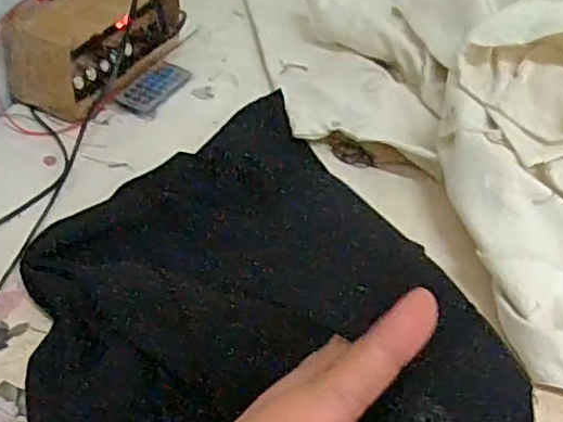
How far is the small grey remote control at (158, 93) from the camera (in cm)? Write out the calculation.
Edges: (129, 112), (178, 65)
Actual span across the view ≈ 6.7 cm
Apparent span = √((178 - 129)² + (112 - 65)²) = 68 px
Focal length ≈ 640 px
Distance from the camera = focal length × actual span / apparent span = 640 × 6.7 / 68 = 63.1 cm
